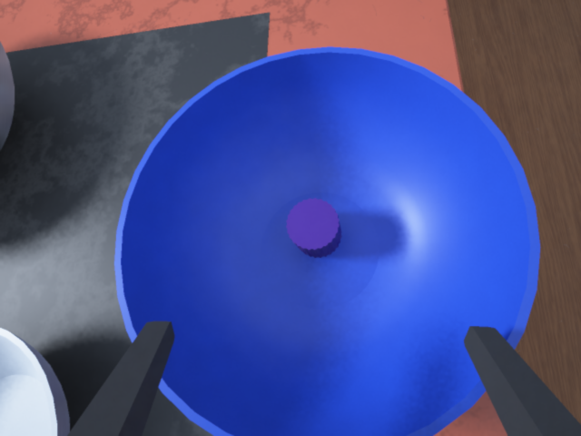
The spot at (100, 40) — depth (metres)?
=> 0.273 metres
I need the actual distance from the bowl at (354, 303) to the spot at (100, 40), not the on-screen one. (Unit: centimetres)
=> 28.8 centimetres
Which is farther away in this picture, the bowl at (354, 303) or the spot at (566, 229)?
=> the spot at (566, 229)
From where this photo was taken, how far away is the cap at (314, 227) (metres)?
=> 0.162 metres
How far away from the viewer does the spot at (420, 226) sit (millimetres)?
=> 168 millimetres
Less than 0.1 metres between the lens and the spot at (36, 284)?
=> nope
